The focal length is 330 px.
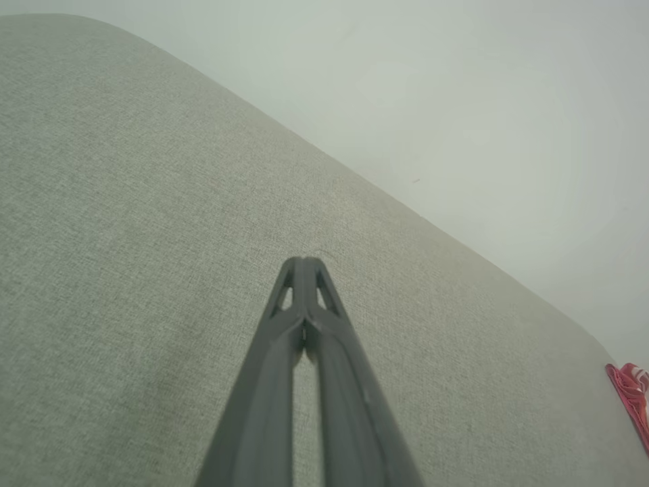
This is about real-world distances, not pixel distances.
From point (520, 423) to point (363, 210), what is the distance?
0.762 ft

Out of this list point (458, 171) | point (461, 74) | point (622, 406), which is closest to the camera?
point (622, 406)

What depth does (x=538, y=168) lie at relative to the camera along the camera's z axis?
2.124ft

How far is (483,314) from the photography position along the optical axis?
36.3 cm

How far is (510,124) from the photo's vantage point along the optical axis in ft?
1.968

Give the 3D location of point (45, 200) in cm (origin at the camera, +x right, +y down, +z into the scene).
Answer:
(-15.1, -2.3, 15.9)

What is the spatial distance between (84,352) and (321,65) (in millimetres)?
552

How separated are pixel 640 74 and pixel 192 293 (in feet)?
2.496

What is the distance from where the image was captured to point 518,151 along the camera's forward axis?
0.629 m

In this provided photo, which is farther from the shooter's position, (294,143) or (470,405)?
(294,143)

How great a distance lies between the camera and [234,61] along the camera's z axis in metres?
0.544

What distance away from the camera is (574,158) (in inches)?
25.00

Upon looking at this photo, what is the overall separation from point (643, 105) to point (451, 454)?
0.692 metres

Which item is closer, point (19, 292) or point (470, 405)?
point (19, 292)

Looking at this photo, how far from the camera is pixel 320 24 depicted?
0.511m

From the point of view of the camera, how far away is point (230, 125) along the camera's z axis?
0.325 meters

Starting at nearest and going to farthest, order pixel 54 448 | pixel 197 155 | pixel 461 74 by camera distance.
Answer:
pixel 54 448 < pixel 197 155 < pixel 461 74

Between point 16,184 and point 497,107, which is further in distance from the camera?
point 497,107

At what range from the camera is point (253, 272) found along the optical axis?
0.209 meters

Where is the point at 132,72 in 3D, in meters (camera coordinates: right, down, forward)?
(-0.187, -0.169, 0.295)

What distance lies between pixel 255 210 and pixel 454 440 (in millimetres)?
211

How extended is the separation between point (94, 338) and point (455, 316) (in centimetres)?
29.1

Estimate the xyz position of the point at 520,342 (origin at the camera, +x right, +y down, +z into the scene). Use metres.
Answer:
(0.210, 0.107, 0.373)
